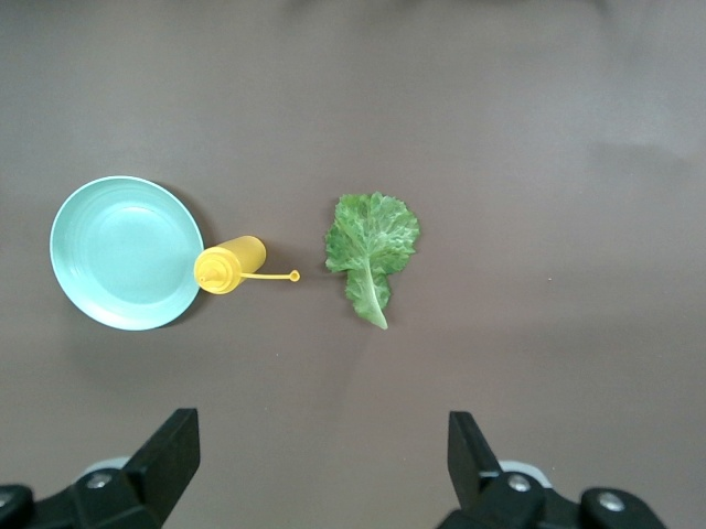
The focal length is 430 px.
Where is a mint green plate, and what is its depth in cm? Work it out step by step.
Position in the image: (126, 243)
Endpoints: (117, 327), (133, 178)
Size in the image = √((133 − 117)² + (327 − 178)²) = 150 px
Real size ≈ 19.6 cm
Distance = focal length × real size / size in the image = 430 × 19.6 / 150 = 56.2 cm
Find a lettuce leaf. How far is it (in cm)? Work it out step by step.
Position in the image: (371, 237)
Endpoints: (349, 298), (386, 196)
Size in the image = √((386 − 349)² + (298 − 196)²) = 109 px
Real size ≈ 13.9 cm
Distance = focal length × real size / size in the image = 430 × 13.9 / 109 = 54.8 cm
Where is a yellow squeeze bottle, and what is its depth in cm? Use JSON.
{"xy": [224, 265], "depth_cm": 41.6}
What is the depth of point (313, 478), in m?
0.618
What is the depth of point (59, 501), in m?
0.104
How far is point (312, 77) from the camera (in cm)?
52.4
